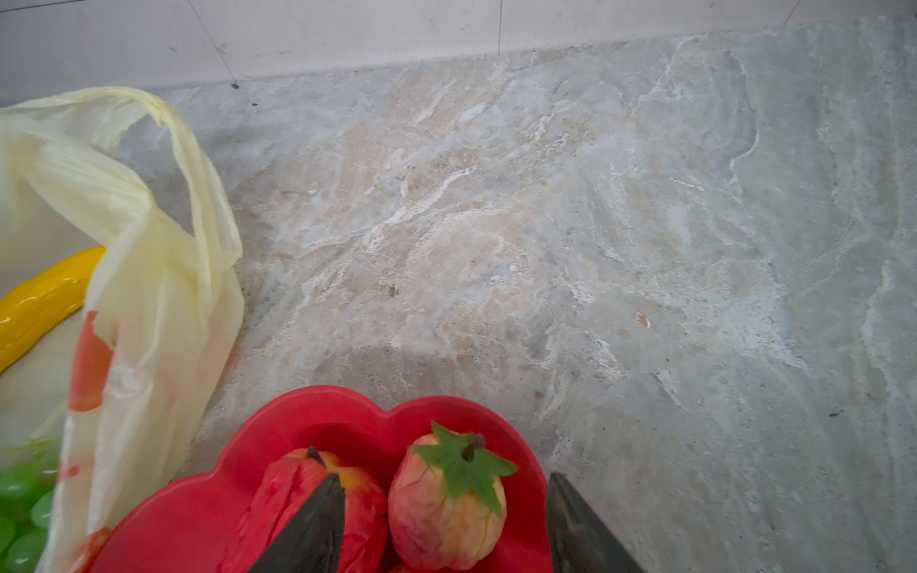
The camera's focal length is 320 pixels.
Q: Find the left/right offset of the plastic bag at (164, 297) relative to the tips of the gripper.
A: Best guess: 16.1 cm to the left.
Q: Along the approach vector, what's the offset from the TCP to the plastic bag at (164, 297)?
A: I'd say 10.1 cm.
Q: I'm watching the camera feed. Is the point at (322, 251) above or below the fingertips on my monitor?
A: The point at (322, 251) appears above the fingertips in the picture.
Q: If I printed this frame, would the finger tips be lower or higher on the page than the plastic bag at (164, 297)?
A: In the frame, the finger tips appear lower than the plastic bag at (164, 297).
